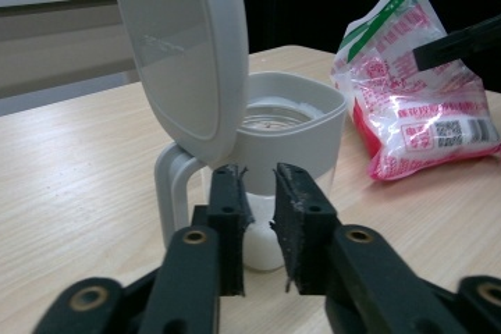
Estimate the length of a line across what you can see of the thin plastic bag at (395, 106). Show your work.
True span ~ 12.4 cm
Endpoints: (356, 128), (468, 68)
Span in the image = sqrt((468 - 356)**2 + (128 - 68)**2) = 127 px
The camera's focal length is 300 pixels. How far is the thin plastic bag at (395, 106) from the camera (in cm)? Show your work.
Depth = focal length * true span / span in the image = 300 * 12.4 / 127 = 29.3 cm
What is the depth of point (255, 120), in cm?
19.5
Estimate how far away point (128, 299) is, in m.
0.06
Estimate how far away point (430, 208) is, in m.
0.25
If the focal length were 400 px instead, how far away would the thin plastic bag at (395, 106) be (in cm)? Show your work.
Depth = focal length * true span / span in the image = 400 * 12.4 / 127 = 39.1 cm
